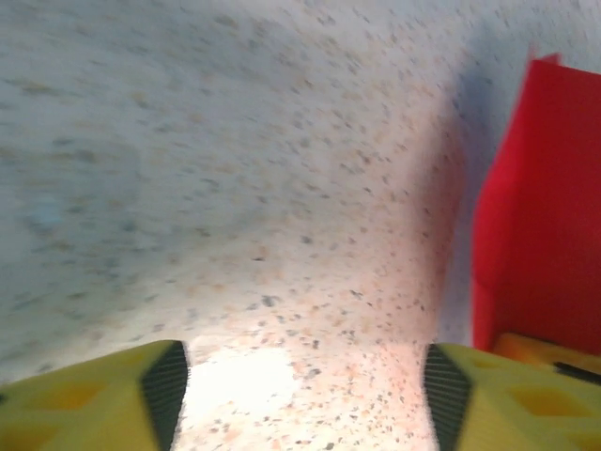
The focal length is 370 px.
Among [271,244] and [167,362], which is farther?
[271,244]

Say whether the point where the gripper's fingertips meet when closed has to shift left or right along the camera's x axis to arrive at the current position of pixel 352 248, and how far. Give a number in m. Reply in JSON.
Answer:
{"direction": "right", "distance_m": 0.020}

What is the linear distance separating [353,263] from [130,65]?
103 millimetres

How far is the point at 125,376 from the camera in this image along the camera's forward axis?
7.1 centimetres

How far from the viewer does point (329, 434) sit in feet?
0.502

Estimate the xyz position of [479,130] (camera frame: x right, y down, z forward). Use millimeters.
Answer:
(89, -47, 180)

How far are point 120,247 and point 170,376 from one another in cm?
4.0

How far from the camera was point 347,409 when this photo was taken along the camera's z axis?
0.515ft

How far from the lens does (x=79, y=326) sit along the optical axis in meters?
0.102

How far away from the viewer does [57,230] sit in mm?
97

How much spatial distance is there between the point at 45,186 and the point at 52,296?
0.030m

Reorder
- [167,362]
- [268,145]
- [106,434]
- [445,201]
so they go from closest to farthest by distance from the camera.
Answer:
1. [106,434]
2. [167,362]
3. [268,145]
4. [445,201]

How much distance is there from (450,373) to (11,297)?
0.360 ft

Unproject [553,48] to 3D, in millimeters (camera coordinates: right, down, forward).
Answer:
(143, -100, 204)

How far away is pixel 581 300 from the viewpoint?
15.1 centimetres

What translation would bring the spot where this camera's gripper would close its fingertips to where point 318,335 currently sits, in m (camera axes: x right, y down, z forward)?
(0.006, 0.010, 0.051)

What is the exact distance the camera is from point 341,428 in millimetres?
156

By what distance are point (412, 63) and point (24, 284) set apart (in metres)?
0.157

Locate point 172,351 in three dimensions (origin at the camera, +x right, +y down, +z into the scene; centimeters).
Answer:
(-3.1, 3.1, 8.8)

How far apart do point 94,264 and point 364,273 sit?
0.326 feet

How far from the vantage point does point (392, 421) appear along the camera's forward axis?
0.566 feet

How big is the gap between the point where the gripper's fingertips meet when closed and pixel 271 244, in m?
0.047

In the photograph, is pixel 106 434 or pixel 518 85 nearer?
pixel 106 434

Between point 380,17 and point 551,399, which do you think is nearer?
point 551,399

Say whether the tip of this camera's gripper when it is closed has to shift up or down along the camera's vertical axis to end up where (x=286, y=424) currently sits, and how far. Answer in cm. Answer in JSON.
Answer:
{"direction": "down", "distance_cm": 4.3}

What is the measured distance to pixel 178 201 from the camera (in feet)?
0.367

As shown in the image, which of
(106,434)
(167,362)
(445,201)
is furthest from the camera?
(445,201)
